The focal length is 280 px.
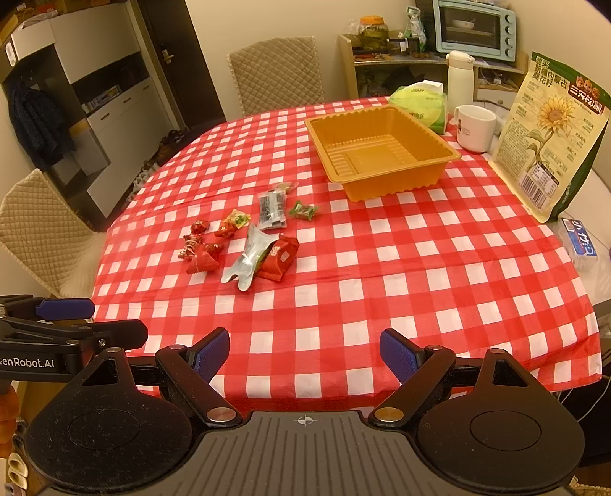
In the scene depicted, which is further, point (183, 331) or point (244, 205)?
point (244, 205)

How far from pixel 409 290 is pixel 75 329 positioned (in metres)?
0.330

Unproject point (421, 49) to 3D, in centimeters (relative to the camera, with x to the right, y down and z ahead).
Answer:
(56.0, -104.1, 100.2)

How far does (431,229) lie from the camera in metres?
0.387

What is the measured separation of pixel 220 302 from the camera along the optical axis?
1.220ft

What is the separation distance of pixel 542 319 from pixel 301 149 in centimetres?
56.1

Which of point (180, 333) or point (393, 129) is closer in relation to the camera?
point (180, 333)

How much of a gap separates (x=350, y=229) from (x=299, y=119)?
0.481 meters

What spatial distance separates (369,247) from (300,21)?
1429mm

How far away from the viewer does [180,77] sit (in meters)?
2.559

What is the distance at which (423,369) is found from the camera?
0.077 m

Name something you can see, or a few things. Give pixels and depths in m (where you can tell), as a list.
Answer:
- white bottle [459,78]: 0.508 m
- sunflower-seed bag [549,137]
- green pack [419,101]: 0.526 m
- white mug [475,128]: 0.448 m
- empty orange tray [366,157]: 0.538 m
- red-and-white checked cloth [419,267]: 0.343 m

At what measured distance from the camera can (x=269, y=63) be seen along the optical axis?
1129 millimetres

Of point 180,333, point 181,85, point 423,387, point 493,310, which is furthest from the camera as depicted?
point 181,85

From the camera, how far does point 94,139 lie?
1.729m

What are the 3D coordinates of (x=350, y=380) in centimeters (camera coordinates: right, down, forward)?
(4.7, 12.2, 28.0)

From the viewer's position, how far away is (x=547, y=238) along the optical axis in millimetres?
321

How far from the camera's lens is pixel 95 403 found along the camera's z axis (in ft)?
0.164
